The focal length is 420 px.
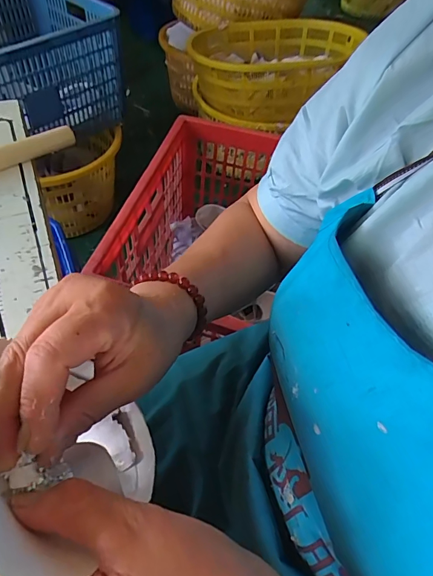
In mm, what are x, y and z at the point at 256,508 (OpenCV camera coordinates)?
(33, 181, 339)

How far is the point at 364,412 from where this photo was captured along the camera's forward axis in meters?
0.206

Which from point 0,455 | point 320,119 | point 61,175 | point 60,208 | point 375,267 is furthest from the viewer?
point 60,208

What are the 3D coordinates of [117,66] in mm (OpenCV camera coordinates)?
(-287, -646, 1215)

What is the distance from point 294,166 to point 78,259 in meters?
1.208

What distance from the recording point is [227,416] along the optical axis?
0.464 metres

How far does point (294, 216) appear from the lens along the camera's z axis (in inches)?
13.71

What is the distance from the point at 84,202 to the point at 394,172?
1.229m

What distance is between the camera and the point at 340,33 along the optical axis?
1509 millimetres

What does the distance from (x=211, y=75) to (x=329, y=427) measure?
4.404 ft

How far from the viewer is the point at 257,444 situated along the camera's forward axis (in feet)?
1.180

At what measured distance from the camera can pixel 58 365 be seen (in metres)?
0.181

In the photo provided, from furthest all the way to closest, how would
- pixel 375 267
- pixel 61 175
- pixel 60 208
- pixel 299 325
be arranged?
pixel 60 208, pixel 61 175, pixel 299 325, pixel 375 267

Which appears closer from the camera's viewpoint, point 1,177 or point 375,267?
point 375,267

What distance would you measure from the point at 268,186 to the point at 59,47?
0.967 meters

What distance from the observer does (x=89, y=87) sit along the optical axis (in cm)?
120.6

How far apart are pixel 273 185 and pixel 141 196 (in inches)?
24.86

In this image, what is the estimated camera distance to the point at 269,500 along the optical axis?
336mm

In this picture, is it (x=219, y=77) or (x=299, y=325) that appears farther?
(x=219, y=77)

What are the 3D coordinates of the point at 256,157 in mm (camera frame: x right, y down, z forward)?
(115, -374, 1189)

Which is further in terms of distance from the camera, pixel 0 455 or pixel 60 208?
pixel 60 208

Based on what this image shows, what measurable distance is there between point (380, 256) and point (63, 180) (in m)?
1.123

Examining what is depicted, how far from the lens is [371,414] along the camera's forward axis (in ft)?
0.664
